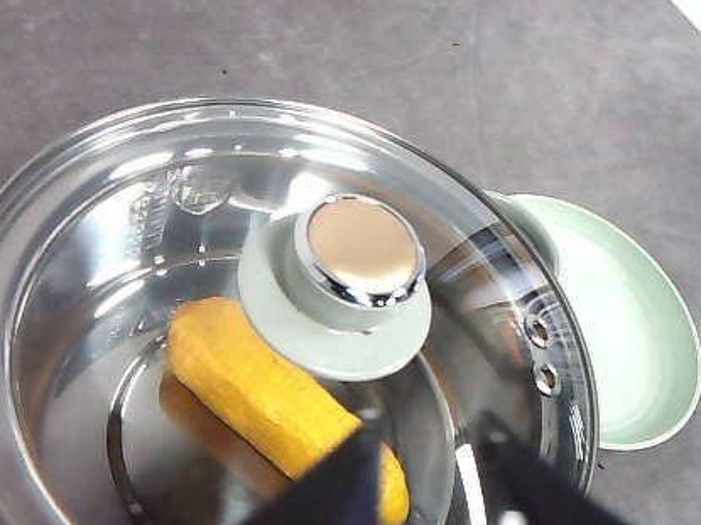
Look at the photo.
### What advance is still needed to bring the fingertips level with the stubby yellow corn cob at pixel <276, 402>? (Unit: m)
The forward offset of the stubby yellow corn cob at pixel <276, 402> from the gripper's fingertips along the gripper's pointing direction is 0.181 metres.

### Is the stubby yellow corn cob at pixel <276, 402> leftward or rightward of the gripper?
With the gripper as reference, the stubby yellow corn cob at pixel <276, 402> sits to the left.

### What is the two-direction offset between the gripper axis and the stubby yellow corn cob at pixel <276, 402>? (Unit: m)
To center the stubby yellow corn cob at pixel <276, 402> on the tool axis, the gripper moves 0.068 metres left and 0.095 metres down.

